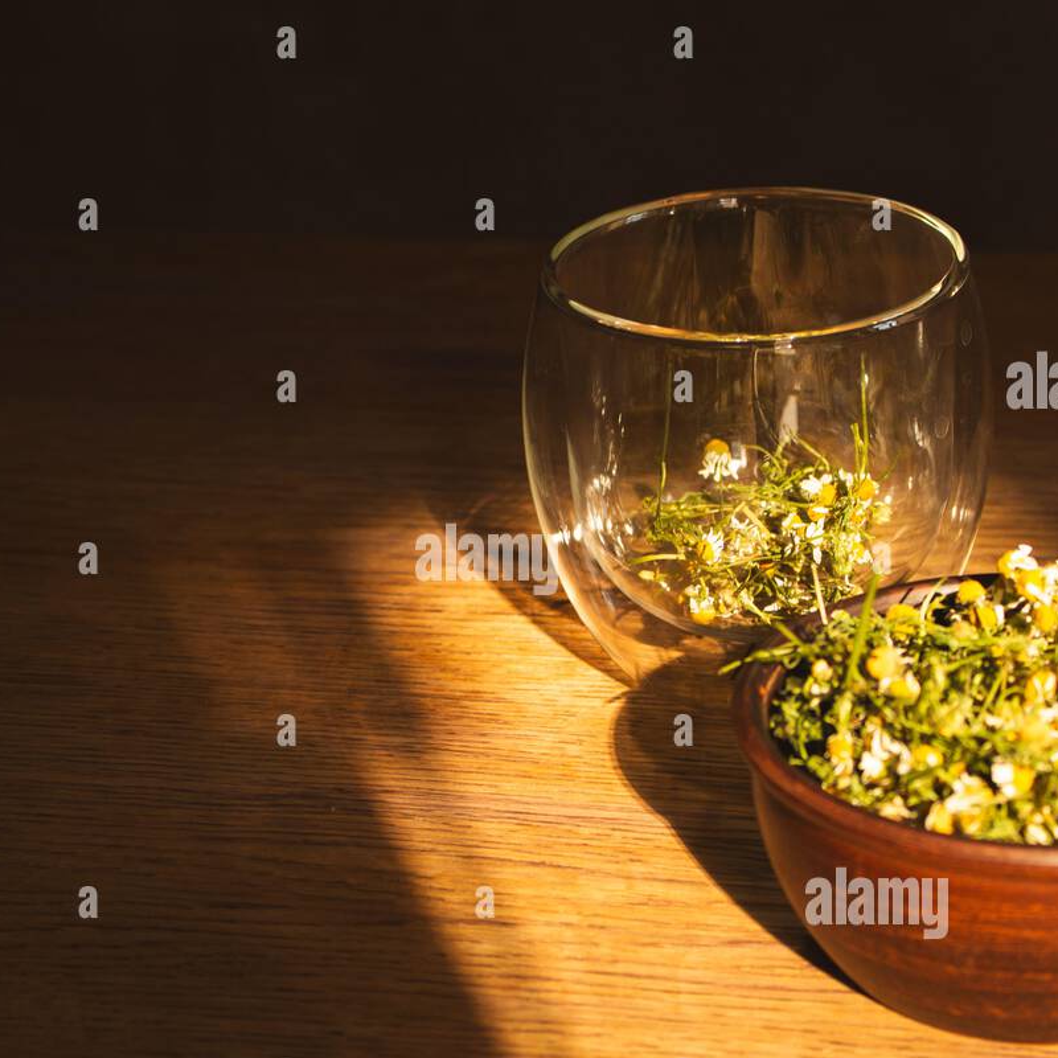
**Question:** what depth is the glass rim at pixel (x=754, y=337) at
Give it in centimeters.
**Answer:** 48.9cm from the camera.

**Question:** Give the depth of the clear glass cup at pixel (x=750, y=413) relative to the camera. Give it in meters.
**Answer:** About 0.518m from the camera.

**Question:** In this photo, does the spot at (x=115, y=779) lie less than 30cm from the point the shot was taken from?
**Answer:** Nope.

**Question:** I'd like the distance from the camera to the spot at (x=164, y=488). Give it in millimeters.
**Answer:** 646mm from the camera.

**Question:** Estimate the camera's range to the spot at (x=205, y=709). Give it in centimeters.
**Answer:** Around 54.5cm.

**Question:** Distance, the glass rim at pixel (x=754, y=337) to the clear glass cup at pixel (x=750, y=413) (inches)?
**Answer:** Just about 1.3in.

